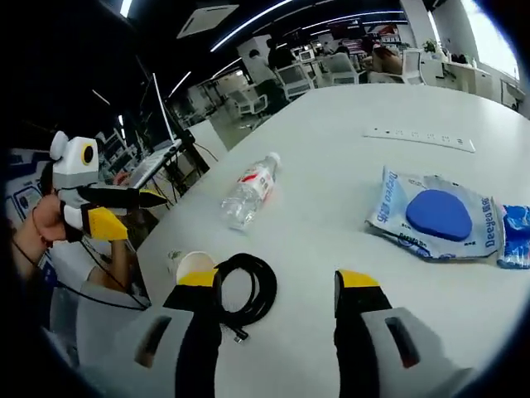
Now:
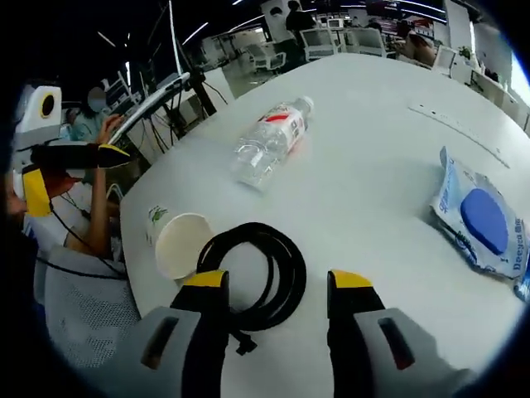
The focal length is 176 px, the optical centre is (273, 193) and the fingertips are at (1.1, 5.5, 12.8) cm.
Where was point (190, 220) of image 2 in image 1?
[198, 256]
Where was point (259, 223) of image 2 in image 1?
[245, 253]
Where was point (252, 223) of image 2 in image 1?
[241, 254]
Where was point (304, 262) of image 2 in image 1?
[275, 277]
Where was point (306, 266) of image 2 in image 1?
[276, 280]
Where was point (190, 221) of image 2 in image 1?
[198, 257]
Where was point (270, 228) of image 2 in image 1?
[253, 256]
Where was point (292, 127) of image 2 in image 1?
[261, 182]
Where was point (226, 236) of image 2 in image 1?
[224, 265]
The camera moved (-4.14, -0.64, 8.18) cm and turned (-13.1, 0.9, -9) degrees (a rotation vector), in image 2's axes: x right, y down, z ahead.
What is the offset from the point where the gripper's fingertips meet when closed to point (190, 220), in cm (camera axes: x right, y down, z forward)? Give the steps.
Match in image 1: (198, 256)
Lens distortion: too large to triangulate
Estimated depth ≈ 15.6 cm
Right of the camera ≈ -8.1 cm
Down from the camera ≈ 2.6 cm
Offset = (right, down, depth) - fingertips = (-8.1, 2.6, 15.6) - (1.1, 5.5, 12.8) = (-9.2, -2.9, 2.8) cm
Between the fingers? no
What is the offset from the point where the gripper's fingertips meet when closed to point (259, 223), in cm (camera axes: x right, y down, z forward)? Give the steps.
Match in image 1: (245, 253)
Lens distortion: too large to triangulate
Estimated depth ≈ 17.5 cm
Right of the camera = (x - centre x) × depth / focal length = (259 - 273) × 17.5 / 176 = -1.4 cm
Down from the camera = (y - centre y) × depth / focal length = (223 - 193) × 17.5 / 176 = 3.0 cm
Offset = (right, down, depth) - fingertips = (-1.4, 3.0, 17.5) - (1.1, 5.5, 12.8) = (-2.5, -2.5, 4.7) cm
Between the fingers? no
